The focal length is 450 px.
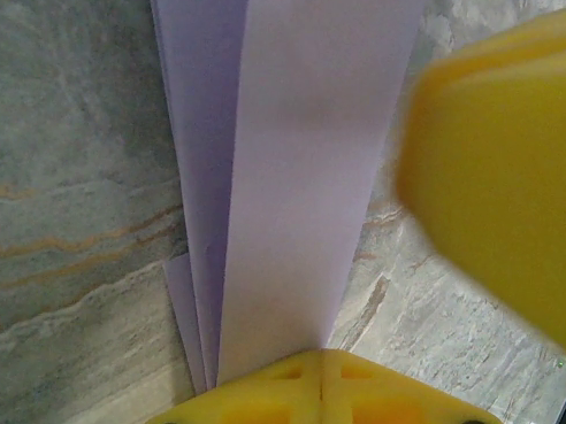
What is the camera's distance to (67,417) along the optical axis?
0.206ft

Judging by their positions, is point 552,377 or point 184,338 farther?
point 552,377

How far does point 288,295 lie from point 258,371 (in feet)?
0.048

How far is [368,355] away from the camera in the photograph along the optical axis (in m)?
0.112

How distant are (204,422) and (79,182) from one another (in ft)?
0.123

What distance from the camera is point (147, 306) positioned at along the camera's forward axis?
0.224 ft

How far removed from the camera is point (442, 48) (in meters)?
0.113

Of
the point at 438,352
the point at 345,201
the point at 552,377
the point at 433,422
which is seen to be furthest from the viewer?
the point at 552,377

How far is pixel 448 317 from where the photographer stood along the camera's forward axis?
0.141m

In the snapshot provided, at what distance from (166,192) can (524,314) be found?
50mm

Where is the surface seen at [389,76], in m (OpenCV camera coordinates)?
(0.023, -0.030, 0.098)

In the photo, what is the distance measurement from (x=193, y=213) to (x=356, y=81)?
0.141 ft

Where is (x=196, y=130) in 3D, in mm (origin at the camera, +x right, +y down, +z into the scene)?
(-13, -12, 68)

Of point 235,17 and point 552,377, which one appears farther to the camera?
point 552,377

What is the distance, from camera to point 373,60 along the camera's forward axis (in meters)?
0.093

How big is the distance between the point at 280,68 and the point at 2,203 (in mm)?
45

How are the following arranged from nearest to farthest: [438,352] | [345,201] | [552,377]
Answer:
[345,201] → [438,352] → [552,377]

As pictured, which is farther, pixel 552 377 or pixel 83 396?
pixel 552 377

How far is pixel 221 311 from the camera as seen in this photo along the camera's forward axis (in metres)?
0.077

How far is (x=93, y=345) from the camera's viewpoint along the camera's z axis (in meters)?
0.064

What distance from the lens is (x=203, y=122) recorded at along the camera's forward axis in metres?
0.068

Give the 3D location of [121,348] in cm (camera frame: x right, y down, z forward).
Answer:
(-2.3, 2.0, 6.6)

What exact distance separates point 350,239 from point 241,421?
4.1 cm
